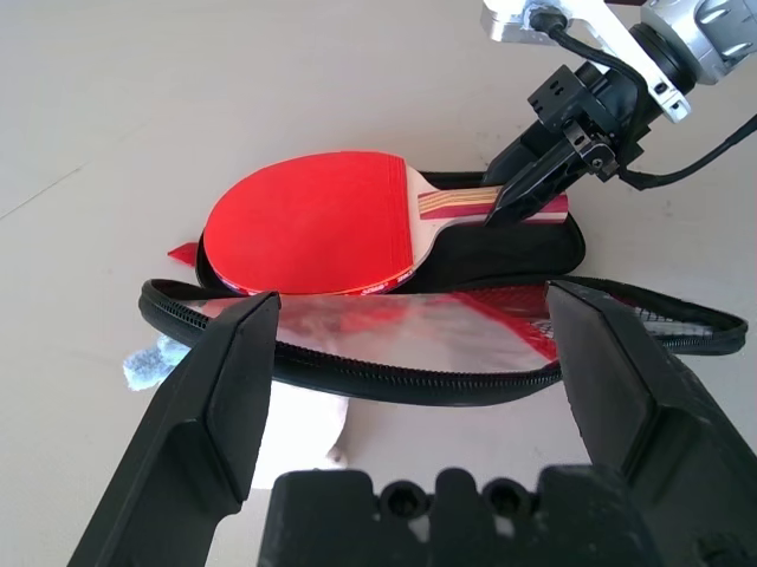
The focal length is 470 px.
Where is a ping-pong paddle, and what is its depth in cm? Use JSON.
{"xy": [340, 221], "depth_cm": 33.9}
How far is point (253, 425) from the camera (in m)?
0.099
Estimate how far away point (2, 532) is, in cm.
22.3
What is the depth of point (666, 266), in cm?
33.6
